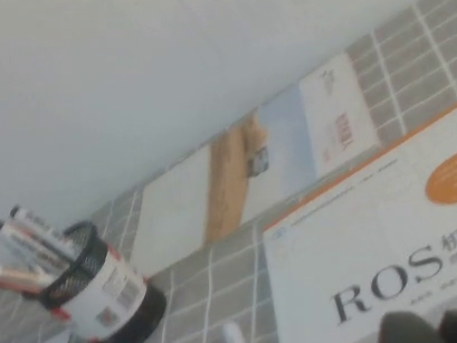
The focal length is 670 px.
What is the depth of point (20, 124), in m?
0.84
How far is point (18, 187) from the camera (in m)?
0.90
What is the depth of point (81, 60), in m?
0.78
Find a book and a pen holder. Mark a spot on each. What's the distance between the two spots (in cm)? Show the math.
Book: at (422, 231), depth ≈ 41.9 cm
Pen holder: at (101, 296), depth ≈ 57.3 cm
Offset across the image ≈ 22.1 cm
Depth offset = 57.3 − 41.9 = 15.4 cm
Total distance = √(offset across the image² + depth offset²) = √(22.1² + 15.4²) = 26.9 cm
